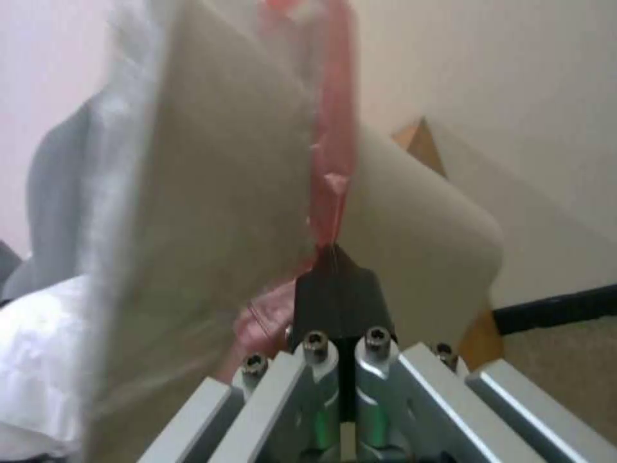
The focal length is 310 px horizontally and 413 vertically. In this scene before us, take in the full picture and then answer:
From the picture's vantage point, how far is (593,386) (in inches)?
22.07

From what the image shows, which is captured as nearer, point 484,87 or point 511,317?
point 484,87

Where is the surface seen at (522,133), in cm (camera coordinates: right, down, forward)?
(41.6, -14.9, 60.3)

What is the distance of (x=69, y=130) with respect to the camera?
717 millimetres

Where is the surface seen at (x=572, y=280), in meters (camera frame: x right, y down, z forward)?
(0.553, 0.071, 0.650)

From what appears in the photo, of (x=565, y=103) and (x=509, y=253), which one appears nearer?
(x=565, y=103)

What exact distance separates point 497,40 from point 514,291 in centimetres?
41.2

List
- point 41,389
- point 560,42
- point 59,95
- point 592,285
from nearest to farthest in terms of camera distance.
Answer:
point 41,389
point 560,42
point 592,285
point 59,95

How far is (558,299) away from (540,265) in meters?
0.069

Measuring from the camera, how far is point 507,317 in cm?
73.9

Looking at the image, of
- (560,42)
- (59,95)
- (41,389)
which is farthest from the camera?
(59,95)

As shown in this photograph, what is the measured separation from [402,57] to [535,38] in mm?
232

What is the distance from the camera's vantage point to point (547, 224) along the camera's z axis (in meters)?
0.636

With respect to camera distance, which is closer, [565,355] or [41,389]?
[41,389]

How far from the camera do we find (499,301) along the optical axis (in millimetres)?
739

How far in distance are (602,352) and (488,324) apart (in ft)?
0.635

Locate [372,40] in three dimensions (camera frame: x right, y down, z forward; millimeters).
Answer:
(136, -314, 669)

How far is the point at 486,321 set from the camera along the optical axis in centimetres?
71.6

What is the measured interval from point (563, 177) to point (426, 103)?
280 millimetres

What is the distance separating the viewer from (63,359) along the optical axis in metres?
0.394

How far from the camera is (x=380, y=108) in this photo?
71.0cm

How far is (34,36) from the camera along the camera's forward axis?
101.5cm

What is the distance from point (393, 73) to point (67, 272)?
0.768 m
